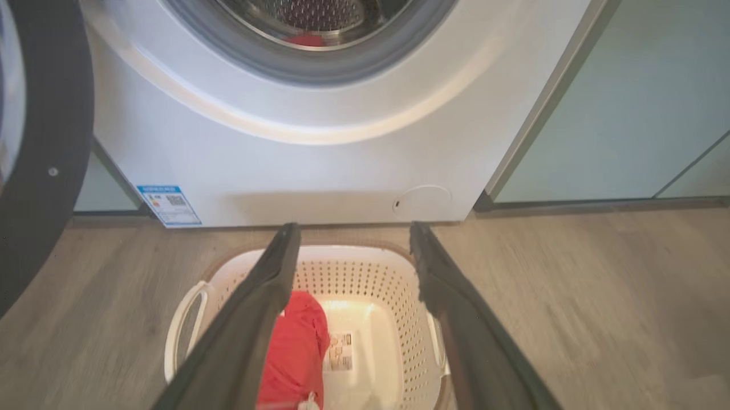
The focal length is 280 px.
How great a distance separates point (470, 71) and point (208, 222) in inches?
20.09

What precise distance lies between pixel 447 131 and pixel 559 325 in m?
0.40

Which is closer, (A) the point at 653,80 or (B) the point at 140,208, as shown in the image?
(A) the point at 653,80

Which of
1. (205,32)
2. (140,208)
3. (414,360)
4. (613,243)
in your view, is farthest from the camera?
(613,243)

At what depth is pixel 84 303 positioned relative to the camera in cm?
46.1

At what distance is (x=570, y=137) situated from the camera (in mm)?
439

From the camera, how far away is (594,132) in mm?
437

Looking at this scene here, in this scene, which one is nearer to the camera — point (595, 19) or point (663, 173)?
point (595, 19)

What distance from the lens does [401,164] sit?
449 millimetres

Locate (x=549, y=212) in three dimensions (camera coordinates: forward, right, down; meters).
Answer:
(0.672, 0.450, 0.036)

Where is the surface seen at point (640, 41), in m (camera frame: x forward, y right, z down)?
(0.324, 0.341, -0.193)

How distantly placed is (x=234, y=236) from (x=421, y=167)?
0.39 metres

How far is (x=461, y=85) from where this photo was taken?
353 mm

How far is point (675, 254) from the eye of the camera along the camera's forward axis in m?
0.61

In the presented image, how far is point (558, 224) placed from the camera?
25.57 inches

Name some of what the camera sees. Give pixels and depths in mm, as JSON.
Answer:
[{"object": "sticker", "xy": [339, 352], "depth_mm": 429}, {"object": "basket", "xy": [365, 273], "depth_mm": 440}, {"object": "red clothes", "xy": [296, 341], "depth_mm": 314}]

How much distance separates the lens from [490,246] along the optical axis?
1.940 feet

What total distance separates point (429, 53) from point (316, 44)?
0.13 meters
